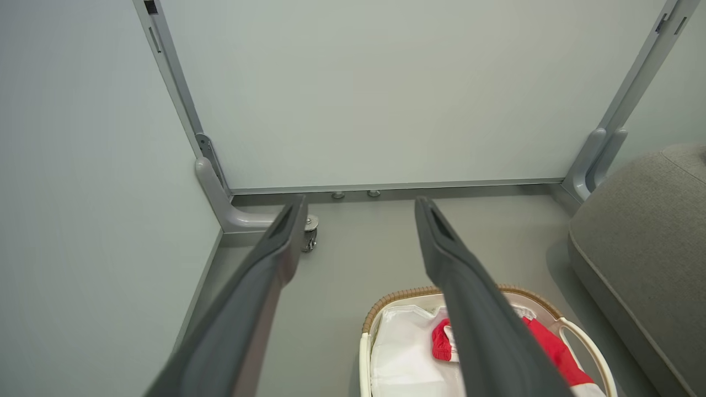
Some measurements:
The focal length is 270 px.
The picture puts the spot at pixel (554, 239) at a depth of 67.7 centimeters.
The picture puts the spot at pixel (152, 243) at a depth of 36.2 centimeters.
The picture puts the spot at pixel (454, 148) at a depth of 66.4 centimeters.
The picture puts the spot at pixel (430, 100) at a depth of 57.8 centimeters.
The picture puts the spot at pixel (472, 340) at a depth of 6.1 centimeters.
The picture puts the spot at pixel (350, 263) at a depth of 61.9 centimeters.
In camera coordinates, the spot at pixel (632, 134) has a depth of 67.7 centimeters.
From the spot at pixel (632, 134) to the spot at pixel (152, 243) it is 108.4 centimeters.
